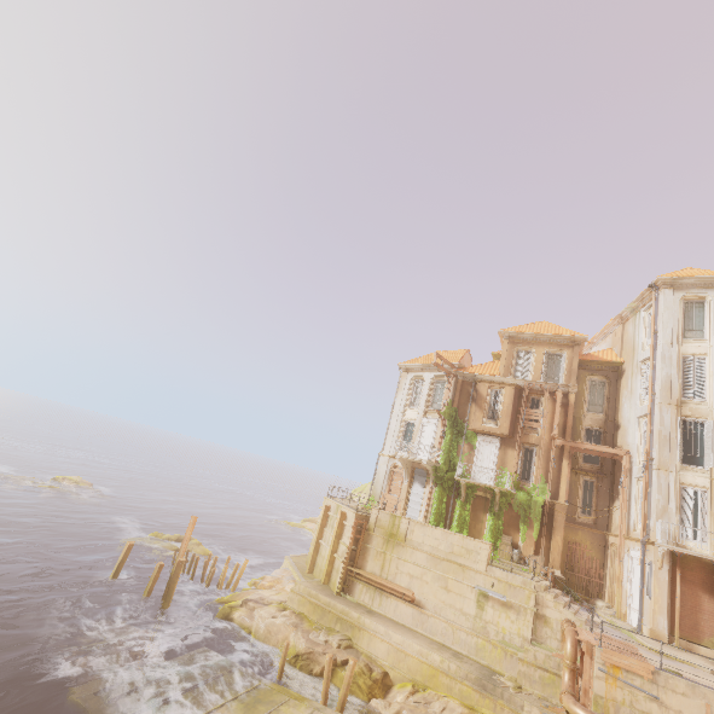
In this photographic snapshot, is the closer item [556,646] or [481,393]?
[556,646]

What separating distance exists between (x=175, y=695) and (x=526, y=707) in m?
14.8

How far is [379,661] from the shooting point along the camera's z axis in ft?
66.6

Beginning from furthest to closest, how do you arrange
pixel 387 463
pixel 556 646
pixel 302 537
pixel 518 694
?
pixel 302 537, pixel 387 463, pixel 556 646, pixel 518 694

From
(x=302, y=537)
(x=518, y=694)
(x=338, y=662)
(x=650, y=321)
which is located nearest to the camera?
(x=518, y=694)

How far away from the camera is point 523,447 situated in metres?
28.1

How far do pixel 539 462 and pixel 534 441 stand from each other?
1.56 m

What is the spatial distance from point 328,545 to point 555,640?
1573 centimetres

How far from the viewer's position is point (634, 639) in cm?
1828

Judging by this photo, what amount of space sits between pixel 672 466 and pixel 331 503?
23.0 metres

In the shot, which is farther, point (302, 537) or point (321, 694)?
point (302, 537)

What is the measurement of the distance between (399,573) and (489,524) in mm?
7442

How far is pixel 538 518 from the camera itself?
25399 millimetres

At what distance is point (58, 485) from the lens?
1990 inches

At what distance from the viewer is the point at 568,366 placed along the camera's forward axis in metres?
28.8

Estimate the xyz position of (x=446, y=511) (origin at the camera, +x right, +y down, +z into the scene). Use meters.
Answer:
(6.67, 11.56, 28.43)

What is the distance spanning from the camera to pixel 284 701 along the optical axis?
17.0 metres

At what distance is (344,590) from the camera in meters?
25.0

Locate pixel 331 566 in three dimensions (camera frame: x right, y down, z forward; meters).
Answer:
(-1.73, 14.54, 26.61)

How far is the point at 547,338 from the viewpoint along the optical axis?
30.0 metres

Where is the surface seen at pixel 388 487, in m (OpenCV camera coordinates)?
(2.66, 10.99, 32.12)

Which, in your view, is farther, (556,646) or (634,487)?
(634,487)

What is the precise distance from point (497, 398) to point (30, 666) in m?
29.9
